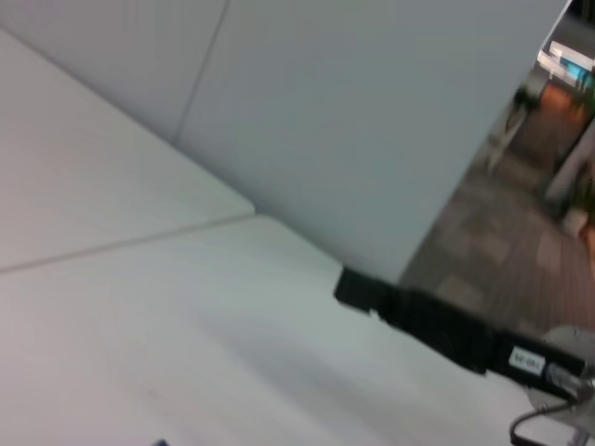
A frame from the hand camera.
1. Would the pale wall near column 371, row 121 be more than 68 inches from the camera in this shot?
No
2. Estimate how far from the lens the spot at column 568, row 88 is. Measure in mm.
6809 millimetres
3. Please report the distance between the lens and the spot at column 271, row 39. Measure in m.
0.734 metres
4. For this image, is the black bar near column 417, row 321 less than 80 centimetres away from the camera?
Yes
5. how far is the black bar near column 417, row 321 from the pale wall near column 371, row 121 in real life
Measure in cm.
35.0 centimetres
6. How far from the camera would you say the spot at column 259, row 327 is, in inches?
19.9 inches
